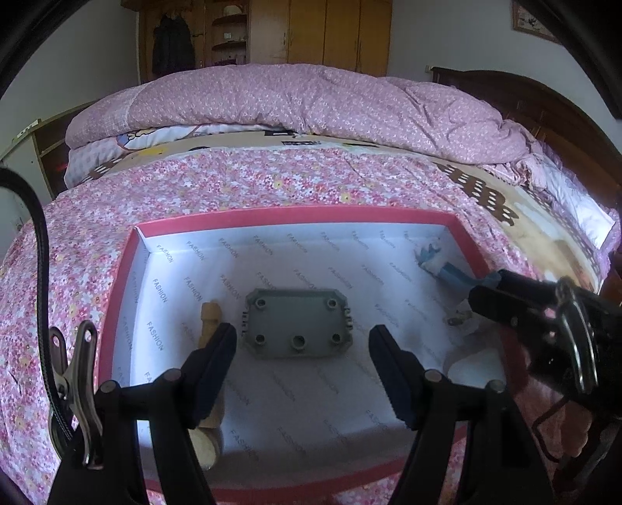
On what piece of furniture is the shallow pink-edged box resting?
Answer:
On a bed
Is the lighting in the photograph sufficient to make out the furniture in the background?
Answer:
Yes, the light is somewhat dim, but the background furniture remains clearly visible.
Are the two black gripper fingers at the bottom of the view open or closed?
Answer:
Open
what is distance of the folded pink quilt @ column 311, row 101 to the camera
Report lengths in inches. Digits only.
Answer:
19.8
